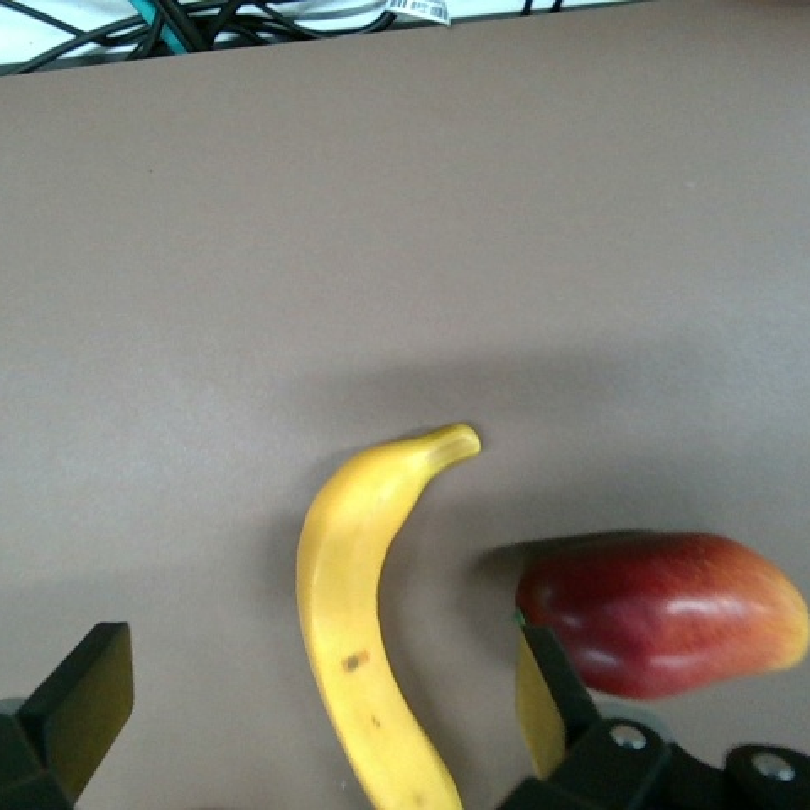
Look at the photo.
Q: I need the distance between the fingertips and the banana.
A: Approx. 113 mm.
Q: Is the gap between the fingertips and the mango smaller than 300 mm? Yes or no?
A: Yes.
